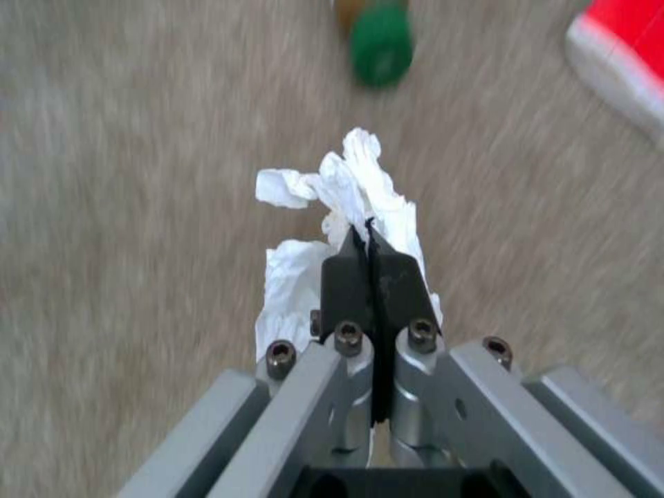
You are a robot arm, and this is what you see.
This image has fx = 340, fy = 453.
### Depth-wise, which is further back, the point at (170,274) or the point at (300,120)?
The point at (300,120).

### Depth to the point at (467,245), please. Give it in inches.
8.0 inches.

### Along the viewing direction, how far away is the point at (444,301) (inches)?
7.6 inches.

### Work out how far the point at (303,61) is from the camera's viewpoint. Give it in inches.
9.1 inches.

